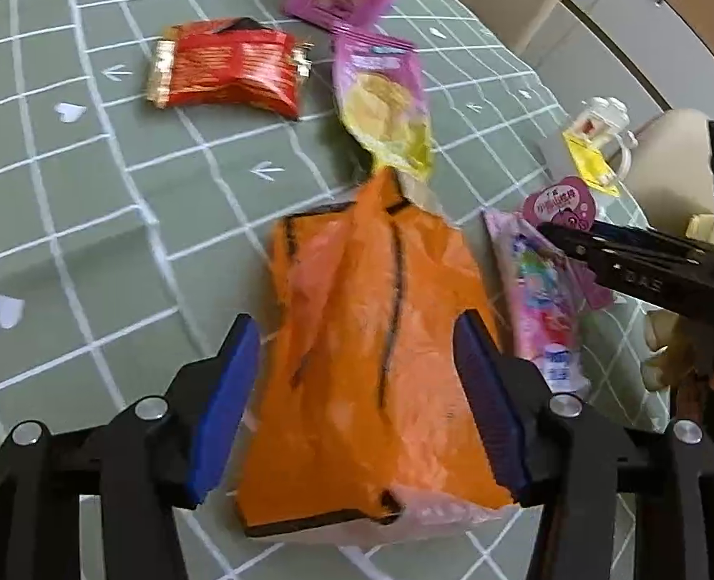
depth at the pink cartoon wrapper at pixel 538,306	24.1 centimeters
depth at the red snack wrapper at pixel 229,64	19.5 centimeters
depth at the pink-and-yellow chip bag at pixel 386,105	24.2 centimeters
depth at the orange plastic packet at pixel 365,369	14.0 centimeters
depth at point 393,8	34.4 centimeters
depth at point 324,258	16.1 centimeters
